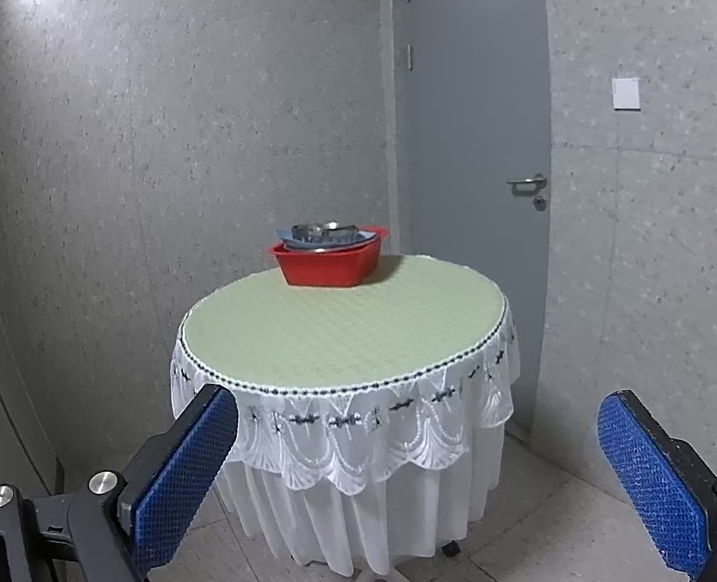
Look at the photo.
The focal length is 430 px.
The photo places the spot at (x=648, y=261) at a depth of 3 feet.
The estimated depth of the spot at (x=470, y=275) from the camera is 3 feet.
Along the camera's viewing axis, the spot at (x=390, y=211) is 7 feet out.
